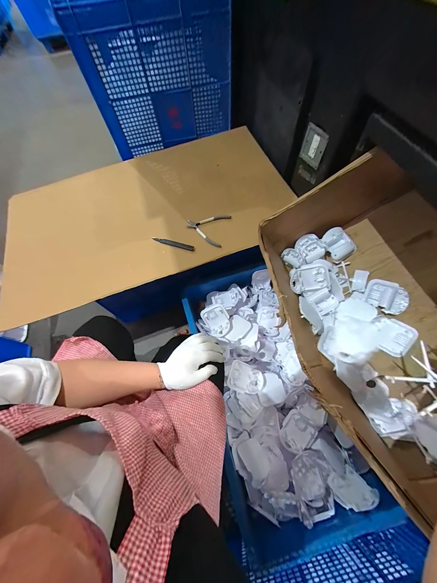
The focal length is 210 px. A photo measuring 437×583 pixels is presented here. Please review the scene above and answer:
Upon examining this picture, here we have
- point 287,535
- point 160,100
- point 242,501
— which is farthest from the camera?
point 160,100

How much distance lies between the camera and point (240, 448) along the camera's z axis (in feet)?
2.007

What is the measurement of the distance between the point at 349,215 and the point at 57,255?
48.35 inches

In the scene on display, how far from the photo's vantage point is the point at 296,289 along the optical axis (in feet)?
2.148

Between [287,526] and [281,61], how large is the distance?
1.345 m

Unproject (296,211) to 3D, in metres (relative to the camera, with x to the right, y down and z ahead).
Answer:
(0.219, -0.225, 0.593)

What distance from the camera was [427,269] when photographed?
560mm

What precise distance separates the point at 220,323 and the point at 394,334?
49.7 centimetres

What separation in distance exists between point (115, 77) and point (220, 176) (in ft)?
1.648

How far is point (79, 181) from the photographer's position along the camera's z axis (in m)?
0.865

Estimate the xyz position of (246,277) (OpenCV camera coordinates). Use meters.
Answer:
(0.115, -0.059, 0.860)

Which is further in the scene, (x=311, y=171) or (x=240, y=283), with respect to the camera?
(x=240, y=283)

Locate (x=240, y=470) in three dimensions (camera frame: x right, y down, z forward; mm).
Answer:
(62, 505, 597)

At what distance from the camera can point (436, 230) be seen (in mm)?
553

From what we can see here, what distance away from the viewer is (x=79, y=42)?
0.638 metres

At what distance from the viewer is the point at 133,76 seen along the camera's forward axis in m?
0.749

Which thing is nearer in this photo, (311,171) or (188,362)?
(188,362)

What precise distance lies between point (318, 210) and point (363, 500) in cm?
78.3

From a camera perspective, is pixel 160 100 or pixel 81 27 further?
pixel 160 100

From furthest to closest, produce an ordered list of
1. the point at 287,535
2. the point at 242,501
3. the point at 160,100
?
the point at 160,100 > the point at 242,501 > the point at 287,535

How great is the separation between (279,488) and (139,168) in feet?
3.769

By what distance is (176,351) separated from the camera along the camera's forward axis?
488 millimetres

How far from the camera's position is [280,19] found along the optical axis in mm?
575
